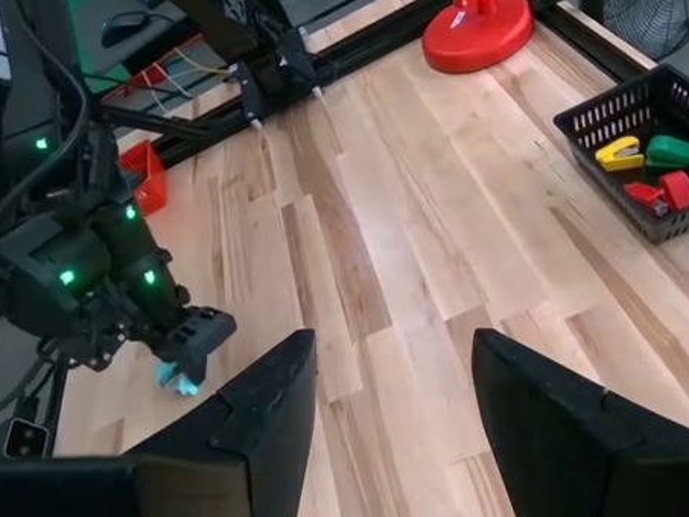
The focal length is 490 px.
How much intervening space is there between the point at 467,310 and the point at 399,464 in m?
0.144

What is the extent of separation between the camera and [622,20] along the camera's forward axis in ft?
4.905

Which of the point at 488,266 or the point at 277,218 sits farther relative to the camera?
the point at 277,218

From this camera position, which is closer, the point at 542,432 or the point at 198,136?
the point at 542,432

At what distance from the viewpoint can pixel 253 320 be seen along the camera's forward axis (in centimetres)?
53.7

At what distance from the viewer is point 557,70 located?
22.66 inches

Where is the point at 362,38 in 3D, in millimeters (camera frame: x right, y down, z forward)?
(29, -349, 780)

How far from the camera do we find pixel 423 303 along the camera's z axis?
1.515 feet

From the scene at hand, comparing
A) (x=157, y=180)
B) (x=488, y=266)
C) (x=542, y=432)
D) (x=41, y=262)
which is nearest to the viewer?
(x=542, y=432)

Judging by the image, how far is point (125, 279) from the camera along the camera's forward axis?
0.429 m

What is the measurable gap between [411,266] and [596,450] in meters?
0.435

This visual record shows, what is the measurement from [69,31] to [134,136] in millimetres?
531

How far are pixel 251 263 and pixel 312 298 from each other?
0.111 metres

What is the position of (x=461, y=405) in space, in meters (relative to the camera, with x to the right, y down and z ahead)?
(0.094, 0.118, 0.392)

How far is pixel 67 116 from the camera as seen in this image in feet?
1.278

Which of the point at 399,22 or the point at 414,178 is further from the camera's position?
the point at 399,22

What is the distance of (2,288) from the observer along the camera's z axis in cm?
35.6

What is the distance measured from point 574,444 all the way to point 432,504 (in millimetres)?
332

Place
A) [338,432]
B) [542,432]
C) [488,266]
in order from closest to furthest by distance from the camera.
[542,432] < [338,432] < [488,266]

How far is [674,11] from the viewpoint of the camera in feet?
5.092

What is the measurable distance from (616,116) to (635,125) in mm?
24

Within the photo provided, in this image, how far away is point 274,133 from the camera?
0.742m

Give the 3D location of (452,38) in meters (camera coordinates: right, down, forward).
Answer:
(0.145, -0.295, 0.657)
